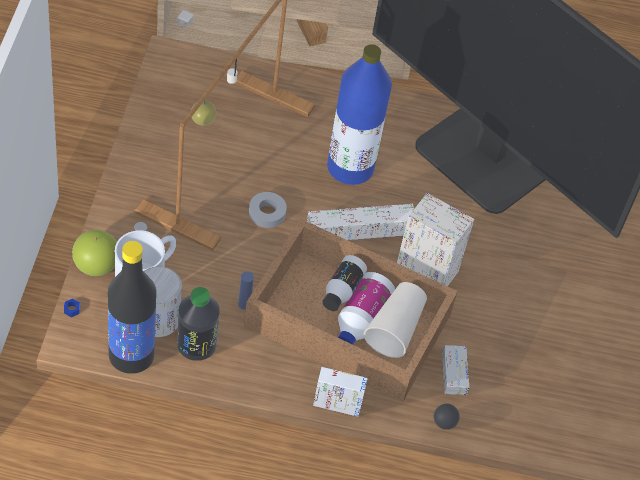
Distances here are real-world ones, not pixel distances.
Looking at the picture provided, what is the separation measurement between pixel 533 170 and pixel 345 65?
3.361ft

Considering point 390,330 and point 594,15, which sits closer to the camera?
point 390,330

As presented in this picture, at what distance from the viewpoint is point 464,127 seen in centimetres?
294.3

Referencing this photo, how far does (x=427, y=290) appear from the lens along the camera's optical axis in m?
2.654

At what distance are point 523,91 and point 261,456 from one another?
0.970 m

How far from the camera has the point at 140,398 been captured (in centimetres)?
323.0

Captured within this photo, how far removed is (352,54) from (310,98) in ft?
2.980

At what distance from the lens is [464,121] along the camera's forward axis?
295.1 centimetres

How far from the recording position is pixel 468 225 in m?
2.619

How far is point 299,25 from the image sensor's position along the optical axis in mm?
3876

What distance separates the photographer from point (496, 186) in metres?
2.866

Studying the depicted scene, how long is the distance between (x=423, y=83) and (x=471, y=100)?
1.005 m

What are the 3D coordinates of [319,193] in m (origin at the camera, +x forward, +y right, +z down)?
(2.827, -0.001, -0.085)

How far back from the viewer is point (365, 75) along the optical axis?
2.640 meters

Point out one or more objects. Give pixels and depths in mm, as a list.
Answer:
- ball [446,416]: 2532 mm
- box [435,240]: 2620 mm

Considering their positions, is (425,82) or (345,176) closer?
(345,176)

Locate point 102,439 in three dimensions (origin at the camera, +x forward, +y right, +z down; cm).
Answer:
(316.5, -44.3, 40.6)

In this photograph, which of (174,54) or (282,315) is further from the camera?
(174,54)
